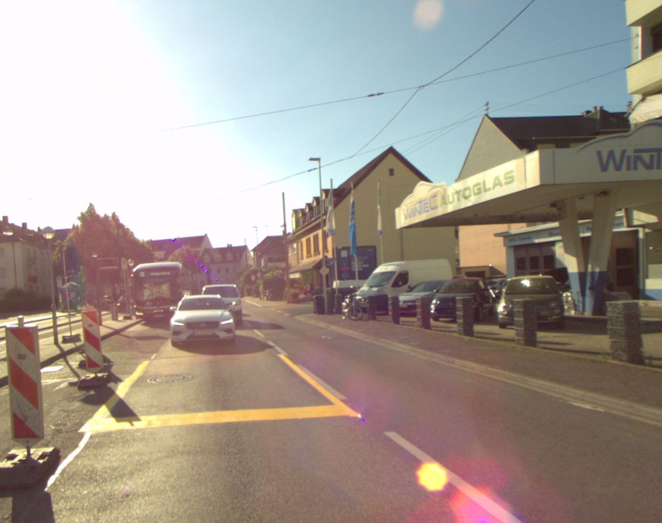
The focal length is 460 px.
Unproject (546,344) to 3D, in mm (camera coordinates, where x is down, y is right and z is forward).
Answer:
(2034, 4898, 12056)

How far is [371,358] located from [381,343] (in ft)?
6.72

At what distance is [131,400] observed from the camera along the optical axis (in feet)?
21.3

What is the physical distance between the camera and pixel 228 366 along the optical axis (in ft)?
30.7

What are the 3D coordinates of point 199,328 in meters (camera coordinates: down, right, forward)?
(1.85, -3.71, 12.14)

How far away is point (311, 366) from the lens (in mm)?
9762

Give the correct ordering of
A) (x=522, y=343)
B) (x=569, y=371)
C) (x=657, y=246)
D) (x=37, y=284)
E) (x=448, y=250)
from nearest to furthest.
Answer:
(x=569, y=371) < (x=522, y=343) < (x=657, y=246) < (x=448, y=250) < (x=37, y=284)

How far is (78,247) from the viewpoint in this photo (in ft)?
192

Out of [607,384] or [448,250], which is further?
[448,250]

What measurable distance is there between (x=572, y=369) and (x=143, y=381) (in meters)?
7.62

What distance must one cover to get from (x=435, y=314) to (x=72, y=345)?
40.4 ft

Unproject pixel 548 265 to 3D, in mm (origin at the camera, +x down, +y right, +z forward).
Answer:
(404, 12760, 31718)

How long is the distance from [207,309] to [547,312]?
10.1 m

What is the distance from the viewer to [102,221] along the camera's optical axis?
62172 mm

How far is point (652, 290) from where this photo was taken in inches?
845

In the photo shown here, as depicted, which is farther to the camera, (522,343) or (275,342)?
(275,342)

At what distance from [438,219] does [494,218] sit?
270cm

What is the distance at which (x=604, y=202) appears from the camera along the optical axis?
52.6 ft

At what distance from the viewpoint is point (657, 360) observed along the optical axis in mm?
9536

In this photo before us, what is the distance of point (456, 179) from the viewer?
5678 centimetres

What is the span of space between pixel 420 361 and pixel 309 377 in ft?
10.5

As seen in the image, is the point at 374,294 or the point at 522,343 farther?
the point at 374,294

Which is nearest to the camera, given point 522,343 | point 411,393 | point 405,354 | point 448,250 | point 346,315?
point 411,393
